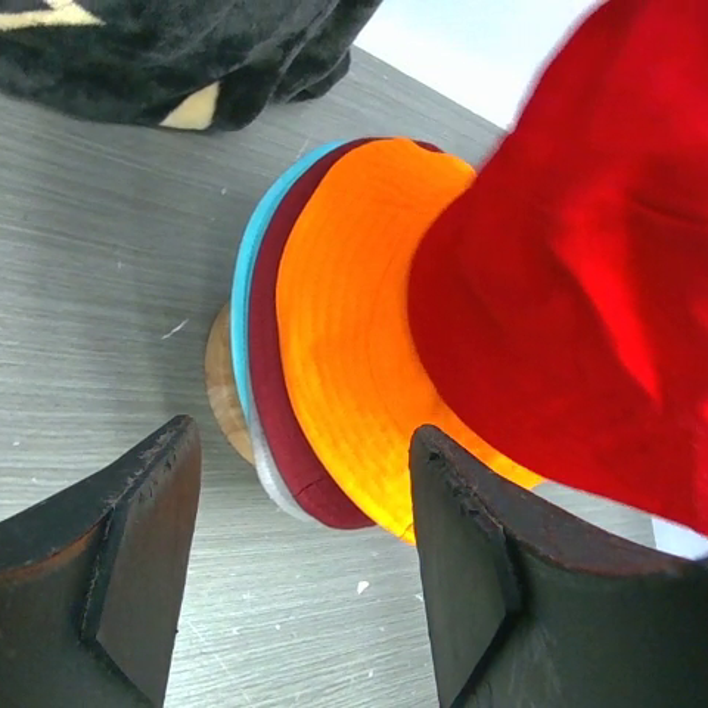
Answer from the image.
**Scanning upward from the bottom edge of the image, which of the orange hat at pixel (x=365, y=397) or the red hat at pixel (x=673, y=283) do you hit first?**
the orange hat

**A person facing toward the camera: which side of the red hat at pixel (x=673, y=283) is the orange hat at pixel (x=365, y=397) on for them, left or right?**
right

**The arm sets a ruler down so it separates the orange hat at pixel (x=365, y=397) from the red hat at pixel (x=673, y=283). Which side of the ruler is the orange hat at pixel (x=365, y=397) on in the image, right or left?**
left

